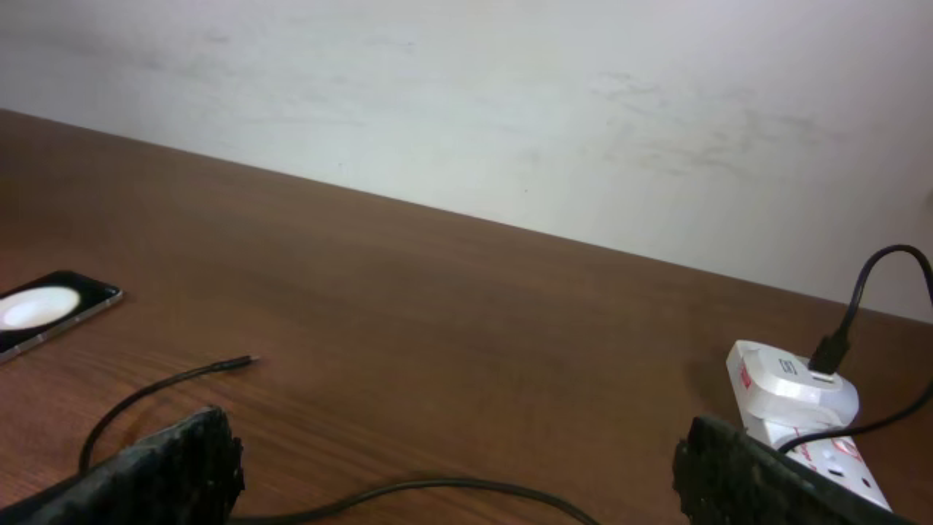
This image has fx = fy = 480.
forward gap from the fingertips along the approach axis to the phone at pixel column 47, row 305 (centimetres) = 24.6
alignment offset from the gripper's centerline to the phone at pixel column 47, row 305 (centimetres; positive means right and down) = [-32.8, 11.4]
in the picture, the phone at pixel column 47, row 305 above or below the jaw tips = above
